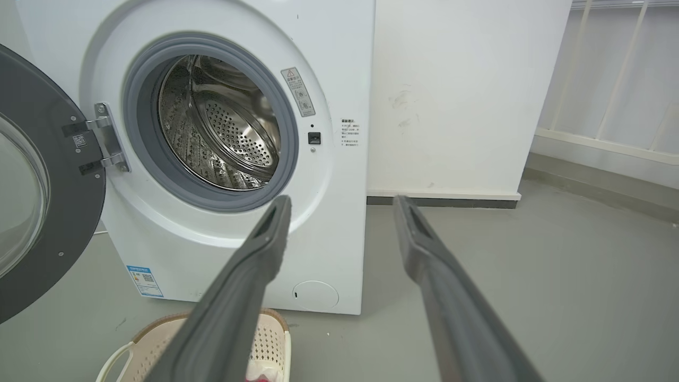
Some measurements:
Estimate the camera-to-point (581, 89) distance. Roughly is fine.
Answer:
1.29 meters
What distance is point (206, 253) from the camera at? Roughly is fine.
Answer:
0.61 meters
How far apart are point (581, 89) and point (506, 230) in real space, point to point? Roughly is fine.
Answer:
0.94 meters
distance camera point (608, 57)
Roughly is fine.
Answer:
1.16 meters
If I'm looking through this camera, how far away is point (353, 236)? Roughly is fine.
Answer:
0.54 meters
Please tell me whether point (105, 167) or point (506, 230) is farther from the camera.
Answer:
Point (506, 230)
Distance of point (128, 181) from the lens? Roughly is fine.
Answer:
0.56 meters
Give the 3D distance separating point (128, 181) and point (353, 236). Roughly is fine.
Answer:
0.50 meters
